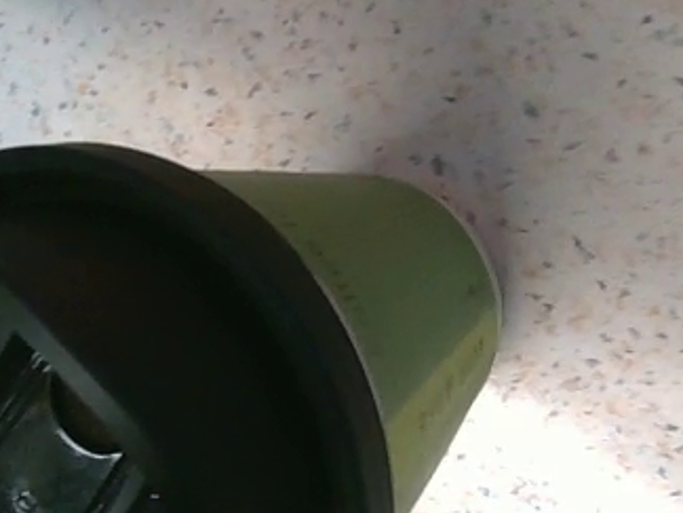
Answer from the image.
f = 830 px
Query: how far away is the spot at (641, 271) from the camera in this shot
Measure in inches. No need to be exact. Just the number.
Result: 7
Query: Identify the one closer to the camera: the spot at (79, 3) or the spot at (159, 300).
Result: spot at (159, 300)
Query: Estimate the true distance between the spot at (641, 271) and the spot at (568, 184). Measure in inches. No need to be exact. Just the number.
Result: 1
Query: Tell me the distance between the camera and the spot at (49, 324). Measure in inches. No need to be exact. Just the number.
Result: 4
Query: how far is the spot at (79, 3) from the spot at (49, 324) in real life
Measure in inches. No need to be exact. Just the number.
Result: 7
